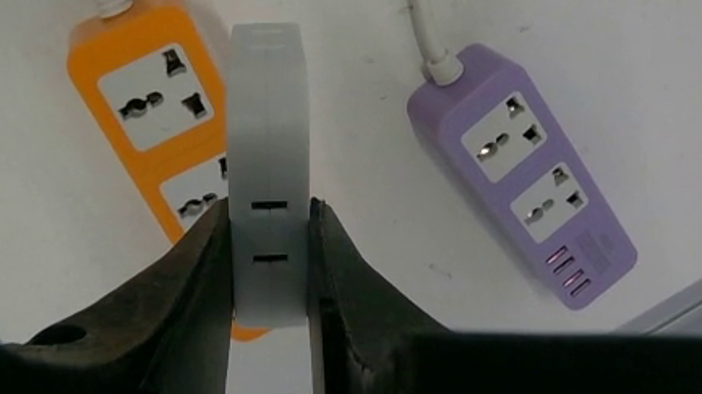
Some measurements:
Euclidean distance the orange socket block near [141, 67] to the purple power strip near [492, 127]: 6 inches
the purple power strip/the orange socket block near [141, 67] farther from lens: the purple power strip
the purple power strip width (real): 2 inches
